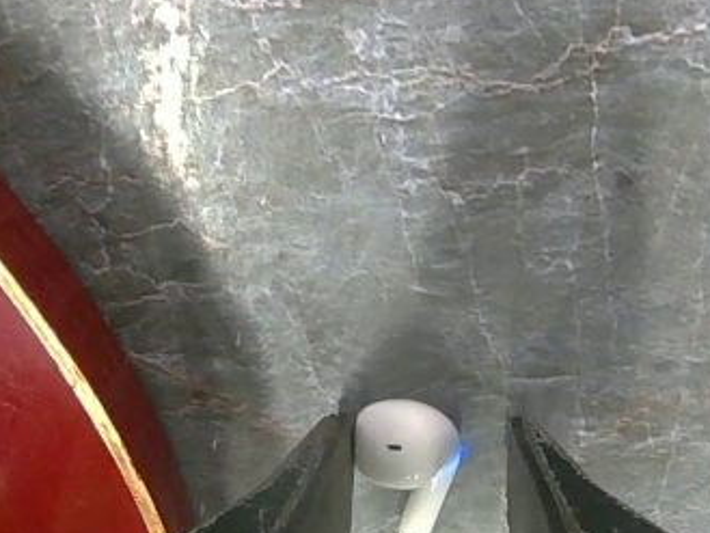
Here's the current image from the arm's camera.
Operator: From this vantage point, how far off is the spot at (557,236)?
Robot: 0.134 m
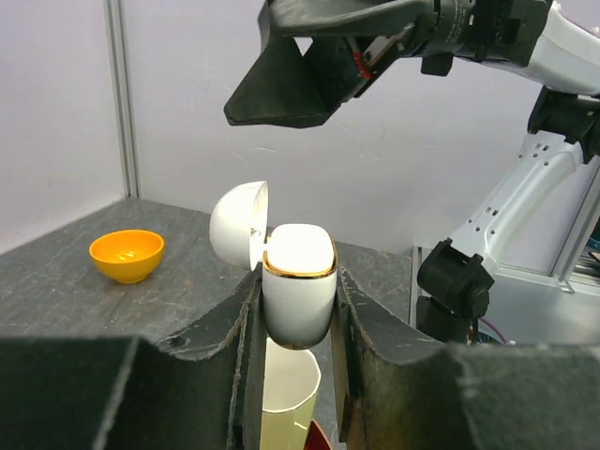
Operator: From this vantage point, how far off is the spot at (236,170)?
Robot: 0.867 m
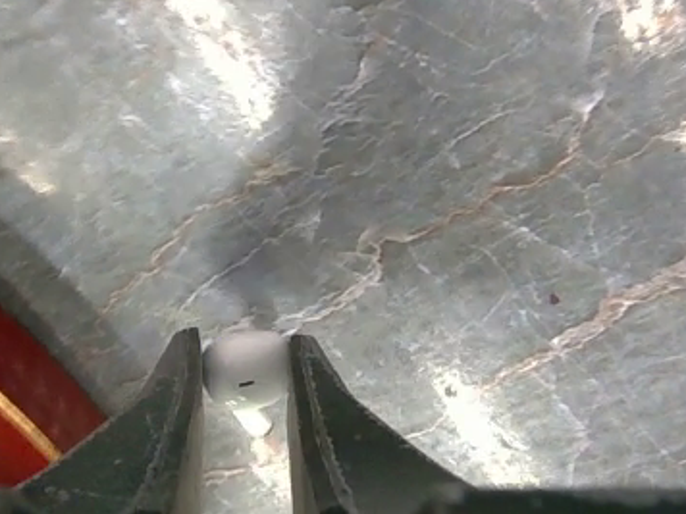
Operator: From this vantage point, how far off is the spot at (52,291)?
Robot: 0.167 m
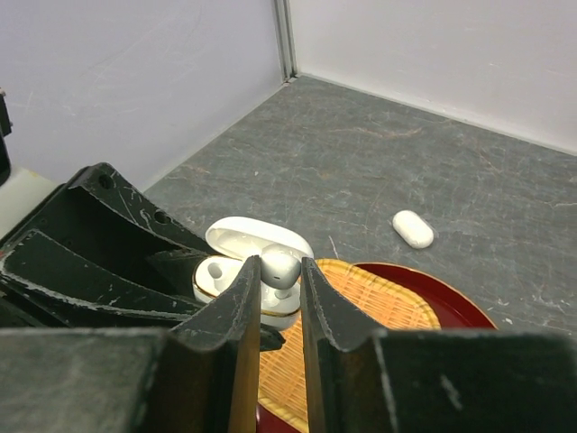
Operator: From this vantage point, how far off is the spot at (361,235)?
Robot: 0.536 m
